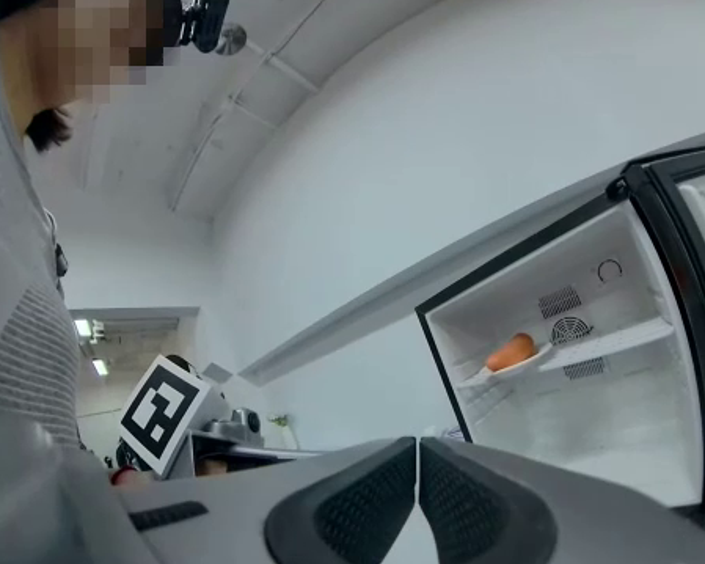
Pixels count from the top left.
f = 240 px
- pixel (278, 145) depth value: 1.79m.
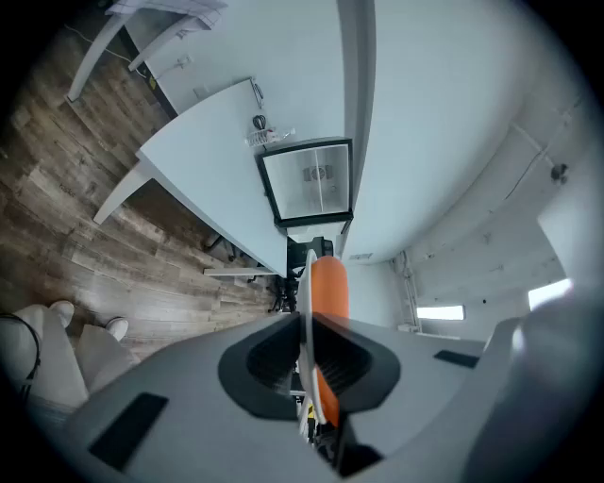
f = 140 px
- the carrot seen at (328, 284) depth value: 0.13m.
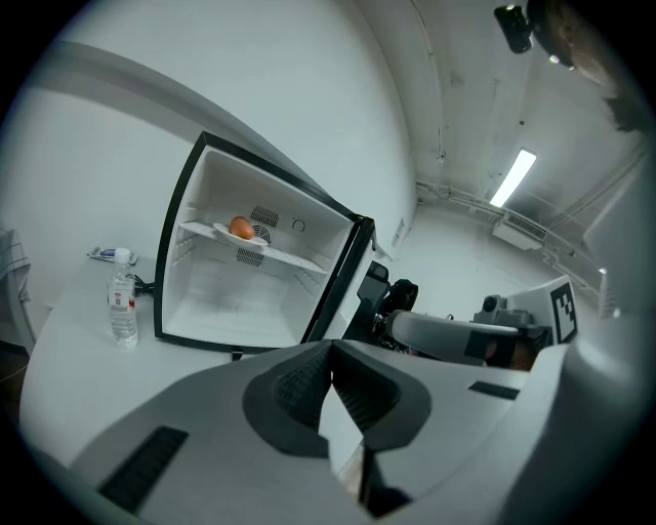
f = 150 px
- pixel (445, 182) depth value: 2.21m.
